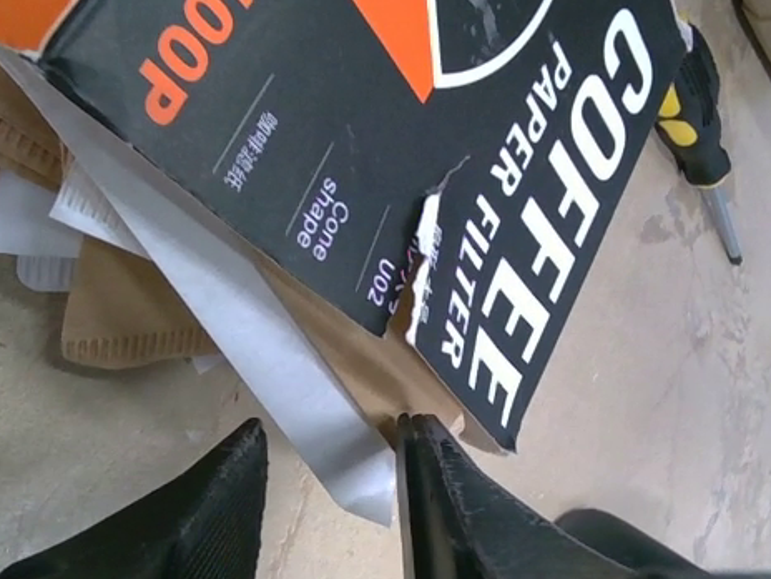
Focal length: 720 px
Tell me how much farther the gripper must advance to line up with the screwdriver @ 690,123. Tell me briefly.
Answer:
The along-axis distance from the fingertips to the screwdriver @ 690,123 works out to 16.8 centimetres.
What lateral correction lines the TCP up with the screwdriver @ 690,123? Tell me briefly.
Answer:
The arm's lateral step to align the jaws with the screwdriver @ 690,123 is 13.4 centimetres right.
